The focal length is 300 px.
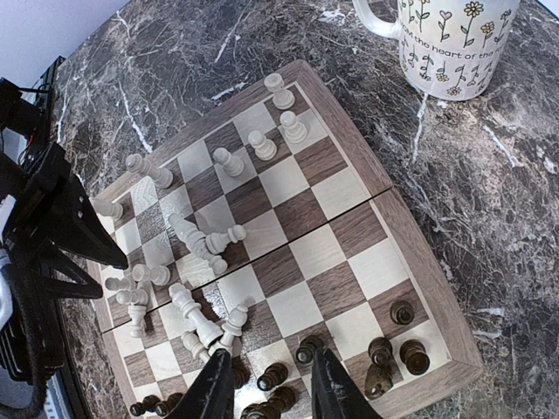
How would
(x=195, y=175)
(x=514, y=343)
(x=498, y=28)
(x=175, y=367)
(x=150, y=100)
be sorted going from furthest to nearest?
(x=150, y=100) → (x=195, y=175) → (x=175, y=367) → (x=514, y=343) → (x=498, y=28)

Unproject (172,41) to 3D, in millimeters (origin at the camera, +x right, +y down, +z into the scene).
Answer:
(-138, -235, 357)

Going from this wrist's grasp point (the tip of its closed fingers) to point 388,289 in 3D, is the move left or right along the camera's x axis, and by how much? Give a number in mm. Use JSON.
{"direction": "right", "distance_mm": 74}

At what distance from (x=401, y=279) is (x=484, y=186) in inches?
4.05

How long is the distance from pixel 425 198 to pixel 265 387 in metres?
0.172

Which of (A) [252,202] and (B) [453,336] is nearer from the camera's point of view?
(B) [453,336]

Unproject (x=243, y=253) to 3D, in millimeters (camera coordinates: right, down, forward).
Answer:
(-20, 31, 214)

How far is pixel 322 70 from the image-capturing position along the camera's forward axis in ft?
0.858

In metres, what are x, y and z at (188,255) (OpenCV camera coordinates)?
(-0.066, 0.036, 0.230)

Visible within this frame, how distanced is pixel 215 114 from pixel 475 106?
0.758 feet

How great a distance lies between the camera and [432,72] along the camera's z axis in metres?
0.185

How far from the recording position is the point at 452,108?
0.211m

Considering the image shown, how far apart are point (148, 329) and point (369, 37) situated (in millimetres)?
341

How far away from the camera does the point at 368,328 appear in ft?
0.569

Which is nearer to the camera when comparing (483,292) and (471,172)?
(483,292)

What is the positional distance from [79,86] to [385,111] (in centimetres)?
50.2

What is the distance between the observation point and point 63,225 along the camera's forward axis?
0.146 m

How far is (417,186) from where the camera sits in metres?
0.208

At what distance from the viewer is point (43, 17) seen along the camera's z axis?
0.424m

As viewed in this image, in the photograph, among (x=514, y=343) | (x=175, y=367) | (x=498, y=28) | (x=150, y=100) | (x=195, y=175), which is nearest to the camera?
(x=498, y=28)

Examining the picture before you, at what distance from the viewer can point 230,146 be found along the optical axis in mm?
243

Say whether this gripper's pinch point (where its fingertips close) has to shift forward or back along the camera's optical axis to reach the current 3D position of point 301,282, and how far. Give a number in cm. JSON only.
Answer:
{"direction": "forward", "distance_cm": 10.2}

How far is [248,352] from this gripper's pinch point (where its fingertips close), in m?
0.113

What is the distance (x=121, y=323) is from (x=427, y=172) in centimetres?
29.0

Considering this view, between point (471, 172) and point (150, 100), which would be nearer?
point (471, 172)

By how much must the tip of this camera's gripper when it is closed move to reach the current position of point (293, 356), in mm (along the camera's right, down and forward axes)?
(15, 46, 91)

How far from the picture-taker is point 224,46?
0.316m
